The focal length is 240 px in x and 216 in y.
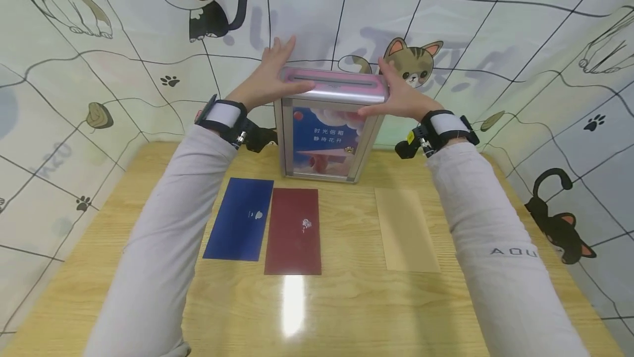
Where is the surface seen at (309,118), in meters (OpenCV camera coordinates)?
(-0.007, -0.124, 0.432)

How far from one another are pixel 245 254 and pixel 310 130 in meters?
0.300

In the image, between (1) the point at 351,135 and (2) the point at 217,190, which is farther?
(1) the point at 351,135

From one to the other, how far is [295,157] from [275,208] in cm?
13.5

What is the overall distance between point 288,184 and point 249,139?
24.7 cm

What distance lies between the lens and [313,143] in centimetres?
48.5

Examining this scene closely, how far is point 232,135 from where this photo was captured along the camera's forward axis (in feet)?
1.018

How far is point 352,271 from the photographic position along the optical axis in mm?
455

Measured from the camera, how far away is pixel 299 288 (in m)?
0.433

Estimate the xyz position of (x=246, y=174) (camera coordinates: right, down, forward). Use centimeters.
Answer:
(-16.7, -1.4, 59.1)

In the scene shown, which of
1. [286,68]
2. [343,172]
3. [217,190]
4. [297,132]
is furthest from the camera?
[343,172]

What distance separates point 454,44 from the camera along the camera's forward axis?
422 millimetres

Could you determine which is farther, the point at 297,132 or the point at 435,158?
the point at 297,132

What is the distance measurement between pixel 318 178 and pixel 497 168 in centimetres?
51.1

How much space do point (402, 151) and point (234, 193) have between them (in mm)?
386

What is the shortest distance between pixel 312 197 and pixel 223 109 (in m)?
0.324

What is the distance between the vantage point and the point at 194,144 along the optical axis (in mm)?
269

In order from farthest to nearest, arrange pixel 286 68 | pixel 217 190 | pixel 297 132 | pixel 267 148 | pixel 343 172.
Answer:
pixel 267 148 → pixel 343 172 → pixel 297 132 → pixel 286 68 → pixel 217 190

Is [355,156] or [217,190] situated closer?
[217,190]

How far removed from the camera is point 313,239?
0.493 meters

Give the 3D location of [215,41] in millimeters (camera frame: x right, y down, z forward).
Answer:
(-172, -269, 412)

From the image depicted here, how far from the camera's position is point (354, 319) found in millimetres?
407

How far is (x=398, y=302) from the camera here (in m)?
0.425
